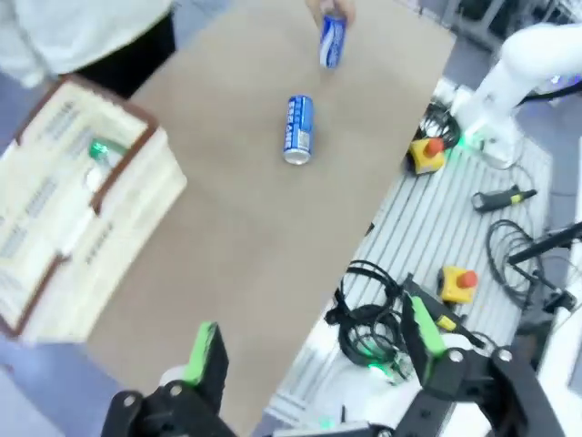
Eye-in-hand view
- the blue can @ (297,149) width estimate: 5.0 centimetres
